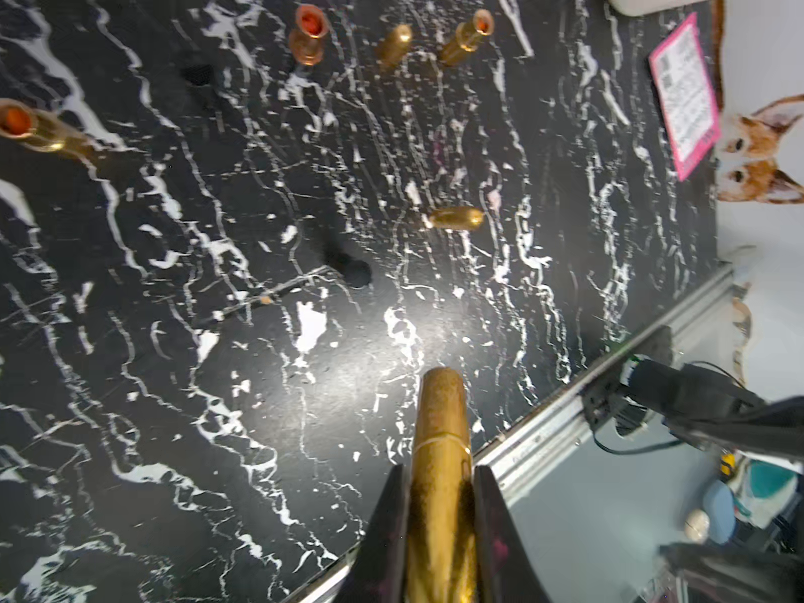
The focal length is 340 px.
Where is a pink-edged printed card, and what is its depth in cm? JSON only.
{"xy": [688, 103], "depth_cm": 47.0}
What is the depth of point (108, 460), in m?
0.240
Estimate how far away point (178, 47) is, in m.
0.221
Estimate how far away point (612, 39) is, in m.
0.392
